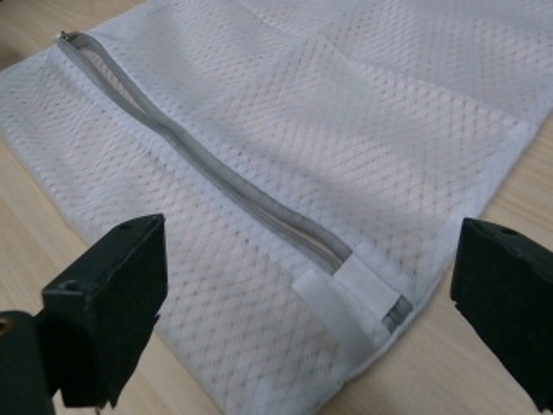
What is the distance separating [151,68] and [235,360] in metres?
0.198

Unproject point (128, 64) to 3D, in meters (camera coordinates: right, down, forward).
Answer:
(-0.099, -0.096, 0.250)

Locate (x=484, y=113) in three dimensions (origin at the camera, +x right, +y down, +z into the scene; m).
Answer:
(0.114, -0.052, 0.206)

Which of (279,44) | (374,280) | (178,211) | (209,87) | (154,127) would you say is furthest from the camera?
(279,44)

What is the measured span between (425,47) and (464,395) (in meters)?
0.205

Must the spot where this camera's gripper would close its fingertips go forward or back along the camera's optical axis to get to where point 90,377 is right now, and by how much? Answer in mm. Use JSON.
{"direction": "back", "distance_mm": 48}

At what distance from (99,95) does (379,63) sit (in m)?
0.177

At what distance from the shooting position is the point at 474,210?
6.79 inches

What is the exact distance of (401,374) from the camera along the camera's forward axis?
0.137m

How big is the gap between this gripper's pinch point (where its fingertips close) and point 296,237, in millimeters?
55

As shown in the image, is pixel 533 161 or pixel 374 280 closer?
pixel 374 280

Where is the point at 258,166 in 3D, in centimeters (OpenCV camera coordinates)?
(-0.9, -2.0, 18.4)

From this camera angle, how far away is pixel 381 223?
169mm

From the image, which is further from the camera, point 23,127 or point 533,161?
point 23,127

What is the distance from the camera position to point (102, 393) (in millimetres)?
66

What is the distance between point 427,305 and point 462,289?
6.3 cm

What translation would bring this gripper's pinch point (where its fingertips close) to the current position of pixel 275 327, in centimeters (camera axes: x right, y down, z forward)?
(-0.8, 4.1, 3.6)

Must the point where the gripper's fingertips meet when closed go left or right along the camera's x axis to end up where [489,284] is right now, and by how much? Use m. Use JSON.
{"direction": "right", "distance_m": 0.039}

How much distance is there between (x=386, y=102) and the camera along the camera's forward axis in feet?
0.709

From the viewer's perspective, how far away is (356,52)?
0.244 metres

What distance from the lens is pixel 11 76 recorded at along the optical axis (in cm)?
25.3

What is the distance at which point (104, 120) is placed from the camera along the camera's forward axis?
0.734ft

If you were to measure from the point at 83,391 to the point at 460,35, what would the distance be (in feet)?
0.922

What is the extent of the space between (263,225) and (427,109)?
116mm

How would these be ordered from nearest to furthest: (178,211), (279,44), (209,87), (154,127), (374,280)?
(374,280)
(178,211)
(154,127)
(209,87)
(279,44)

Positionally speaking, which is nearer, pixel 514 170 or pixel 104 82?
pixel 514 170

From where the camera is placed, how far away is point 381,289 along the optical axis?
5.91 inches
